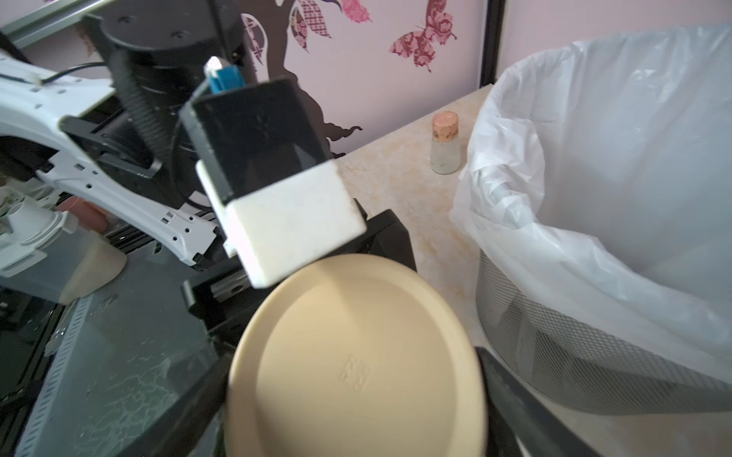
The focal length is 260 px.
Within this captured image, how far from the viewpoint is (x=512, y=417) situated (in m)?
0.062

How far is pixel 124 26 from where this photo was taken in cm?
11.0

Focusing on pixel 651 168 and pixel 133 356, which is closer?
pixel 651 168

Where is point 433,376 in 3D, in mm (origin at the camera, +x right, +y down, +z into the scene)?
(22, 42, 73)

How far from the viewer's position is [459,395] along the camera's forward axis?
0.071 m

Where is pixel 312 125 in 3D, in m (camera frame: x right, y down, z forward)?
(-0.012, -0.024, 0.070)

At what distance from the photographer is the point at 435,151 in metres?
0.541

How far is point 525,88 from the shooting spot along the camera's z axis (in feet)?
0.755

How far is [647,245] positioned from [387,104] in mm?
593

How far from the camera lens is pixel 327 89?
637 millimetres

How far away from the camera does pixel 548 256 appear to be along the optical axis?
0.133m

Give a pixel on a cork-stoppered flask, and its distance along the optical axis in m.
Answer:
(446,147), 0.519 m

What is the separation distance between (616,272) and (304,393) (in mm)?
138

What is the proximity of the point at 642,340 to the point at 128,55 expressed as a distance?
0.870 feet

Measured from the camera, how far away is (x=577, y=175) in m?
0.281

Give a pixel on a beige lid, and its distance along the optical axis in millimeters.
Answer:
[355,375], 74 millimeters

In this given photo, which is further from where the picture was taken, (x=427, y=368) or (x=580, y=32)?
(x=580, y=32)

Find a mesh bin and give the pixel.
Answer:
(574, 355)

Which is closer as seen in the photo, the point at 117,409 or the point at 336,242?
the point at 336,242

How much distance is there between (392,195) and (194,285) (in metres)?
0.481
